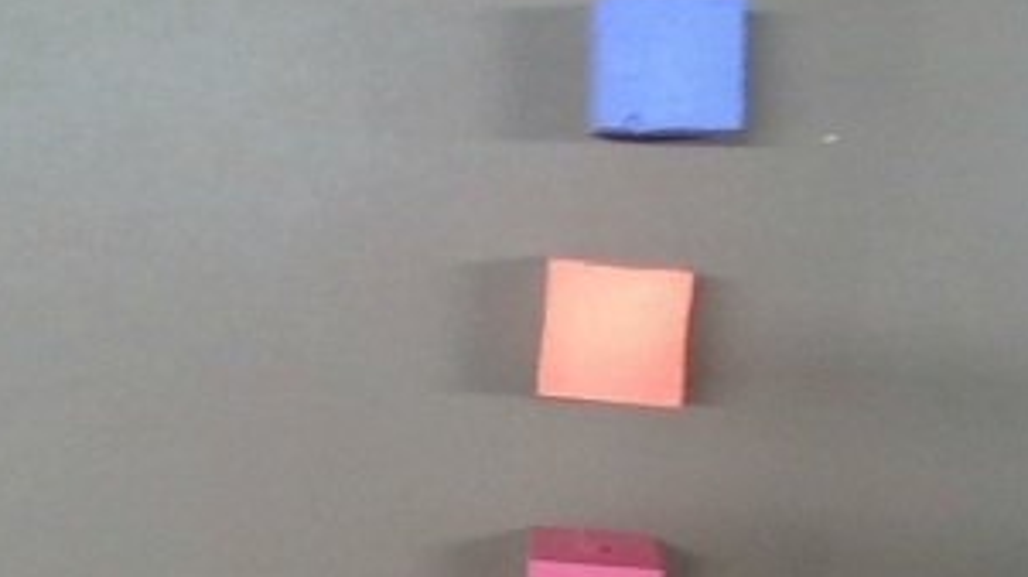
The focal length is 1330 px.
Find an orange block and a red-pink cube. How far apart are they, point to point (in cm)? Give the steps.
Orange block: at (619, 319), depth ≈ 57.5 cm
Red-pink cube: at (589, 575), depth ≈ 59.5 cm
Difference across the image ≈ 11.4 cm
Depth difference = 59.5 − 57.5 = 2.0 cm
Distance = √(difference across the image² + depth difference²) = √(11.4² + 2.0²) = 11.6 cm
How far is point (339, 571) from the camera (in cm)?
65.7
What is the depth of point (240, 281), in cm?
63.1
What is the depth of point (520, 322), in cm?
63.3
